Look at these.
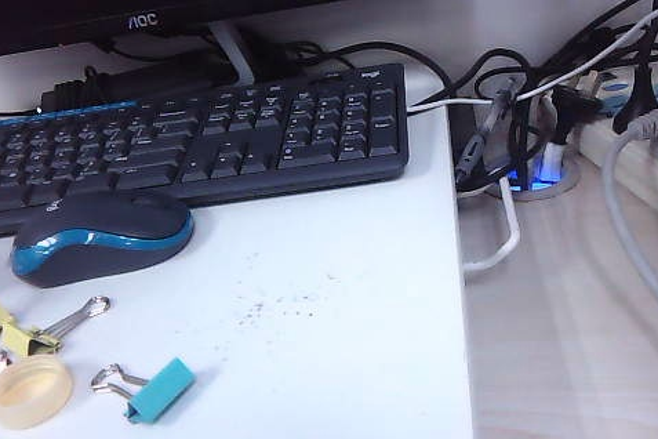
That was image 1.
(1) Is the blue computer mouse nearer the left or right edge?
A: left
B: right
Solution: A: left
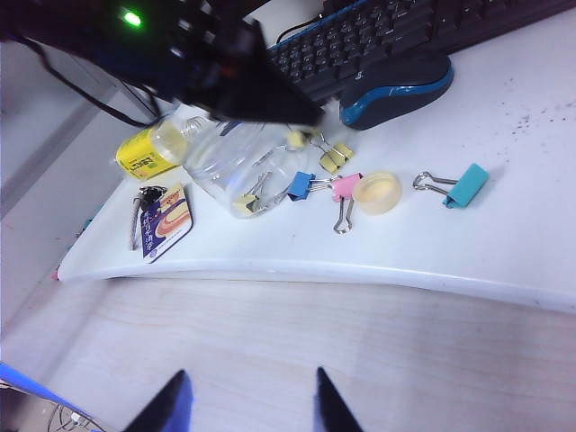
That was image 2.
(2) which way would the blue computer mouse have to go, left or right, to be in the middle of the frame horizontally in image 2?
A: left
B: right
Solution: A: left
